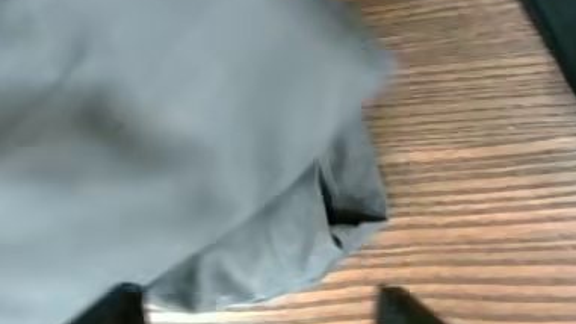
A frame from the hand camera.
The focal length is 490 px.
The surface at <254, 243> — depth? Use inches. Close to 6.9 in.
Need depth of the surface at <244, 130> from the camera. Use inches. Around 6.3 in.
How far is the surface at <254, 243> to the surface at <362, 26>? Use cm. Roughly 8.2 cm.
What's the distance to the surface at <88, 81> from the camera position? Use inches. Around 6.5 in.
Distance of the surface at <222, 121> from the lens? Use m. It's about 0.160 m away.
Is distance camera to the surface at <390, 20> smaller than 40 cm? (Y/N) Y
